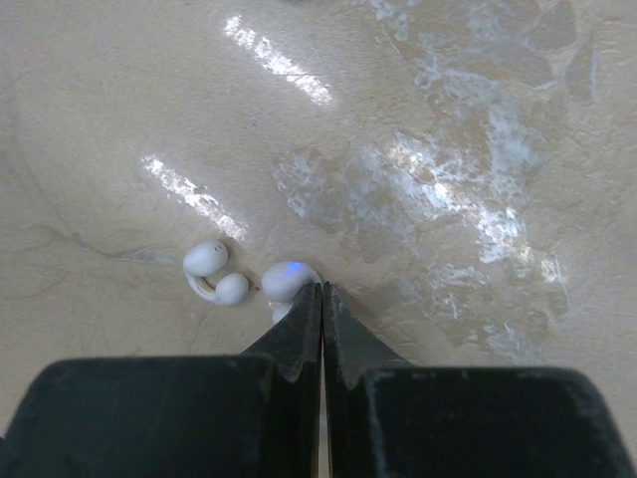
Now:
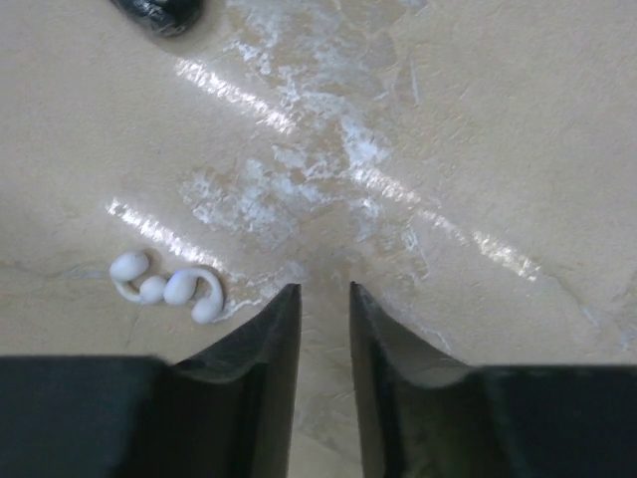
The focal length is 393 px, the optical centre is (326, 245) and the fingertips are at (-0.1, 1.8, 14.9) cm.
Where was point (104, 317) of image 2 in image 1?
[167, 310]
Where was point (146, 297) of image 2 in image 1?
[223, 297]
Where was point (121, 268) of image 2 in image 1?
[198, 262]
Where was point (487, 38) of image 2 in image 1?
out of view
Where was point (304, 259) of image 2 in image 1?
[416, 275]
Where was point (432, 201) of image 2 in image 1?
[589, 226]
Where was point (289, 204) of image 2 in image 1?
[407, 207]
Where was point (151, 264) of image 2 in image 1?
[230, 258]
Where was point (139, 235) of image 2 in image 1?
[219, 221]
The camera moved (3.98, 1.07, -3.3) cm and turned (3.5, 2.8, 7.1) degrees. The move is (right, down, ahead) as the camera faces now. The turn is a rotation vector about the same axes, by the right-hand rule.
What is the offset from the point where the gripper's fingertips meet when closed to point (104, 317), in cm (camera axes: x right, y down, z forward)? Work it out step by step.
Same point in image 1: (167, 310)
Lens distortion: small
With the camera's turn undone = (167, 310) rotated by (-3.5, -2.8, -7.1) degrees = (153, 358)
Shift in x = 153 - 104 = 49 px
Pixels from centre = 153 - 326 = -173 px
Depth = (focal length × move right - pixels from centre × move ahead) / shift = (393 × 3.98 - (-173) × (-3.3)) / 49 = (1564.14 - 570.9) / 49 = 993.24 / 49 = 20.3 cm
Right of the camera ≈ -11.7 cm
Down from the camera ≈ 3.7 cm
From the fingertips = (right, down, depth) - fingertips = (-11.7, 3.7, 20.3) - (-0.1, 1.8, 14.9) = (-11.6, 1.9, 5.4) cm
Would closing now pinch that exact spot? no
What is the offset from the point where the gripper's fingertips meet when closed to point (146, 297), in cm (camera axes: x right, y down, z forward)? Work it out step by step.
Same point in image 1: (223, 297)
Lens distortion: small
With the camera's turn undone = (223, 297) rotated by (-3.5, -2.8, -7.1) degrees = (210, 336)
Shift in x = 210 - 146 = 64 px
Pixels from centre = 210 - 326 = -116 px
Depth = (focal length × move right - pixels from centre × move ahead) / shift = (393 × 3.98 - (-116) × (-3.3)) / 64 = (1564.14 - 382.8) / 64 = 1181.34 / 64 = 18.5 cm
Right of the camera = (x - centre x) × depth / focal length = (146 - 326) × 18.5 / 393 = -8.5 cm
Down from the camera = (y - centre y) × depth / focal length = (297 - 245) × 18.5 / 393 = 2.4 cm
From the fingertips = (right, down, depth) - fingertips = (-8.5, 2.4, 18.5) - (-0.1, 1.8, 14.9) = (-8.4, 0.6, 3.6) cm
Would closing now pinch that exact spot? no
